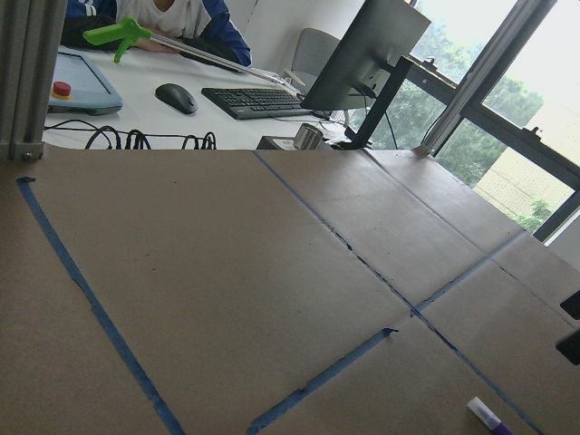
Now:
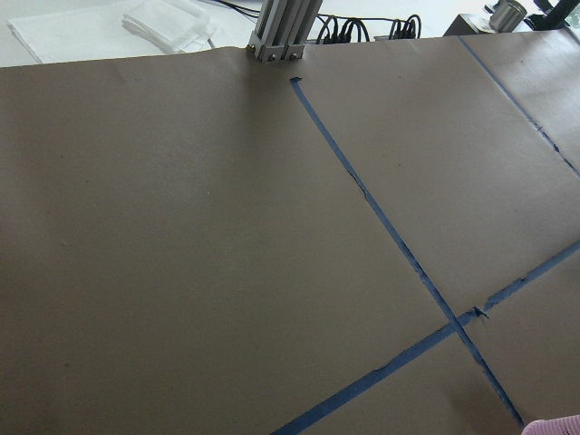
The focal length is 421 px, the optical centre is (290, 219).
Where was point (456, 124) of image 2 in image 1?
[237, 226]
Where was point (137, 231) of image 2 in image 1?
out of view
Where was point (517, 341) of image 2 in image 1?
out of view
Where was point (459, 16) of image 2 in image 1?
[264, 138]
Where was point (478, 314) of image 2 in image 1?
out of view
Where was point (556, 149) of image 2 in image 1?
[349, 248]
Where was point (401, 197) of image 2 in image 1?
[147, 306]
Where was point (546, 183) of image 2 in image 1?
[336, 281]
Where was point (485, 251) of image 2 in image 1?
[254, 362]
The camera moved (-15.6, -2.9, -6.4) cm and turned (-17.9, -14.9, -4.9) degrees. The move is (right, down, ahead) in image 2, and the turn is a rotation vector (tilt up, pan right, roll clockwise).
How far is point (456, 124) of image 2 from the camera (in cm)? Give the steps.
In image 1: (237, 226)
Lens distortion: small
With the camera's turn undone = (237, 226) rotated by (17.9, 14.9, 4.9) degrees = (353, 90)
Disparity in x = 353 − 456 = -103 px
Pixels from centre = 353 − 290 = 63 px
Depth = (focal length × move right − pixels from centre × move ahead) ÷ disparity = (421 × (-15.6) − 63 × (-6.4)) ÷ (-103) = (-6567.6 − (-403.2)) ÷ (-103) = -6164.4 ÷ (-103) = 59.8 cm
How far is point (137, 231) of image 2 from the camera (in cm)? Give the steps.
In image 1: out of view, so can't triangulate
Depth ≈ 35.5 cm
